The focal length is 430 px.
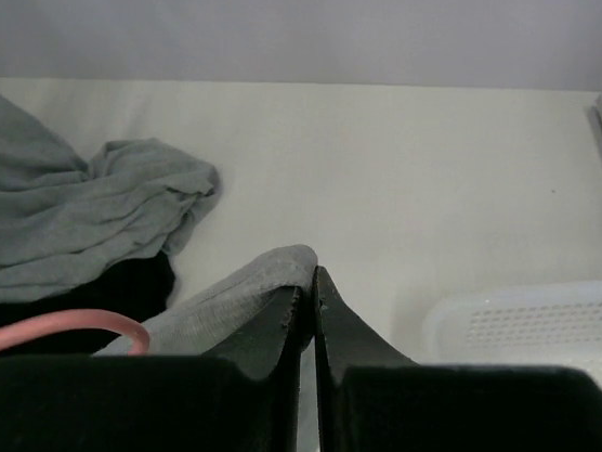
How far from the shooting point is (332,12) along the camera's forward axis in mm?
564

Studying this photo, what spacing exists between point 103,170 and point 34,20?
0.309m

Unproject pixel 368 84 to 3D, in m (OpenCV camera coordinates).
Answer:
(0.108, -0.226, 0.665)

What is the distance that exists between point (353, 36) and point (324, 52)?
0.177ft

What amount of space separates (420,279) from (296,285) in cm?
41.3

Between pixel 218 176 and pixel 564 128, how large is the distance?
0.501 meters

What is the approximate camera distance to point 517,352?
445 mm

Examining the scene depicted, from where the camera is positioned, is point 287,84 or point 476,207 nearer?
point 476,207

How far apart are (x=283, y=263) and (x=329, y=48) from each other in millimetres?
559

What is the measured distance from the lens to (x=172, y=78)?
0.726 meters

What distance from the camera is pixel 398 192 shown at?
567 millimetres

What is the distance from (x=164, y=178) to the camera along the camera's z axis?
553mm

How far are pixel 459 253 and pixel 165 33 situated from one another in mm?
533

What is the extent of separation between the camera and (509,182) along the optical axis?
0.552m

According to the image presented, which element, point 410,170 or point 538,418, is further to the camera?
point 410,170

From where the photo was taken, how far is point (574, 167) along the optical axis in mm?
551

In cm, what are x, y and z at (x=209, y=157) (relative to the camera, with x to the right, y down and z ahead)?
(-13.6, -10.2, 63.8)

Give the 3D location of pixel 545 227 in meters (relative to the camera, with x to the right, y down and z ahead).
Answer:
(0.307, 0.001, 0.517)

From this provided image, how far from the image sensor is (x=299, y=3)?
1.840ft

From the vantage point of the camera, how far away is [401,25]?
1.845ft

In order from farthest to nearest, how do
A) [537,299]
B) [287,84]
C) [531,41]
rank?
[287,84] > [531,41] > [537,299]

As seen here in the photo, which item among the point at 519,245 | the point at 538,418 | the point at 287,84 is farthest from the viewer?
the point at 287,84

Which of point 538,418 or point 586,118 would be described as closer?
point 538,418
